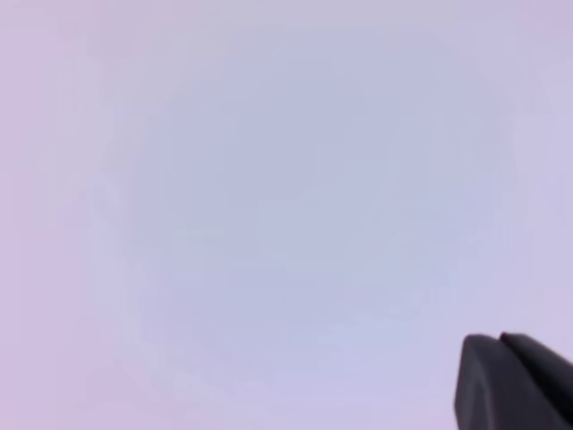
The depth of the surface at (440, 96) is 44.5 cm.
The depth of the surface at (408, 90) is 44.4 cm.
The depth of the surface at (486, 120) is 44.9 cm.
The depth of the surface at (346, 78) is 44.3 cm.
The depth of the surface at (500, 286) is 47.8 cm.
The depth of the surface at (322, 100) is 44.8 cm.
